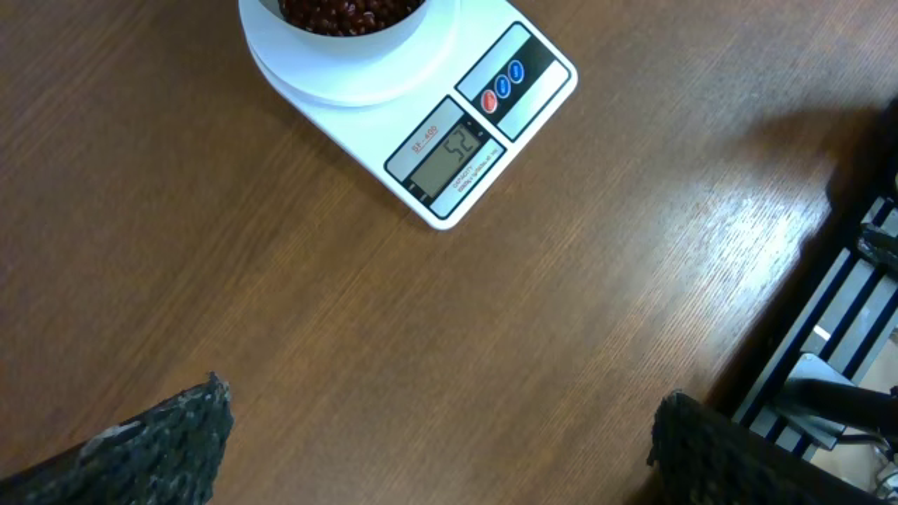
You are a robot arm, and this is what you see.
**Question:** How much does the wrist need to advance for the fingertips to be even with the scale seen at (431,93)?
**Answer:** Approx. 10.0 inches

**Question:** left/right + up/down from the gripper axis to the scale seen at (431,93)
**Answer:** 0.5 inches to the left; 1.3 inches up

